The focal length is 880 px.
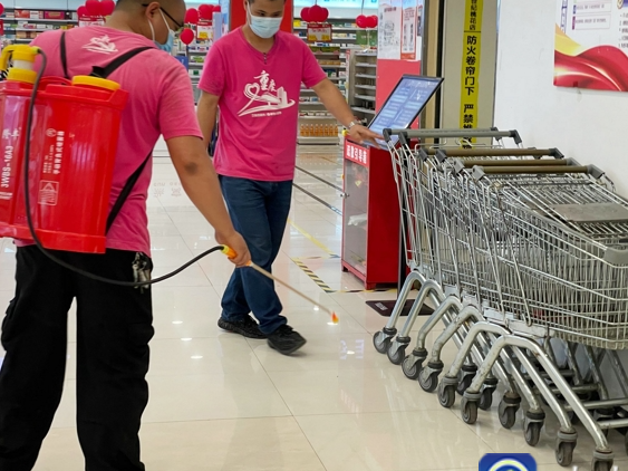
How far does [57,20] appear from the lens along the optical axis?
70.3 feet

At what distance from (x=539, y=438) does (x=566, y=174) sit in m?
1.05

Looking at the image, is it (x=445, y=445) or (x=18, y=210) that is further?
(x=445, y=445)

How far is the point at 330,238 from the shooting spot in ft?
24.2

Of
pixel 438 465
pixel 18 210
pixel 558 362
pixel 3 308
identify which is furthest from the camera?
pixel 3 308

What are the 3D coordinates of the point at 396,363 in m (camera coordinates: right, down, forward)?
(0.39, 0.60, 4.14)

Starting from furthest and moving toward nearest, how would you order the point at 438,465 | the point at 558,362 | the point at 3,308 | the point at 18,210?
the point at 3,308 > the point at 558,362 > the point at 438,465 > the point at 18,210

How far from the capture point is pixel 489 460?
3118 mm

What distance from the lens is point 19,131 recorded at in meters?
2.32

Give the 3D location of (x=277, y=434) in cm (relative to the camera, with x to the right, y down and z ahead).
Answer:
(-14, 75, 332)

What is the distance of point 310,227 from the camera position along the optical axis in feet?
25.9

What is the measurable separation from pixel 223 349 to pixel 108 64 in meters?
2.17

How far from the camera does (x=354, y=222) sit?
5.92 meters

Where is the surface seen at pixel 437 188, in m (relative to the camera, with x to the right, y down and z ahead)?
(0.51, -0.20, 3.64)

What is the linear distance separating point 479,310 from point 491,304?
0.26ft

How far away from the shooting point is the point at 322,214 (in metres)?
8.55

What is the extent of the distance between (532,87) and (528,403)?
1577 mm

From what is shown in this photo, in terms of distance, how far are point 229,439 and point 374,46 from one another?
1441cm

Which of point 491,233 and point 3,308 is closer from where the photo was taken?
point 491,233

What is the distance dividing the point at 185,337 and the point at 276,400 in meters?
0.98

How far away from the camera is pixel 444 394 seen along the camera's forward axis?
3.59 m

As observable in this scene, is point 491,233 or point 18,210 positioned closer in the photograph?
point 18,210

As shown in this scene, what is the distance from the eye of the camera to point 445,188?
3560 millimetres
